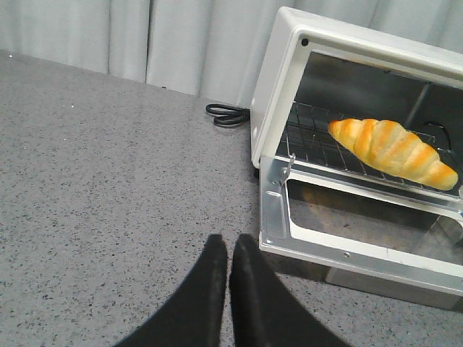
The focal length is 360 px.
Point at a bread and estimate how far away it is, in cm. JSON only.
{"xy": [394, 150], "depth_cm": 40.4}
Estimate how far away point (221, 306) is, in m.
0.075
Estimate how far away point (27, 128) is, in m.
0.461
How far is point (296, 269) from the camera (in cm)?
35.3
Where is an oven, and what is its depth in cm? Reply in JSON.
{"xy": [278, 94], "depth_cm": 41.2}
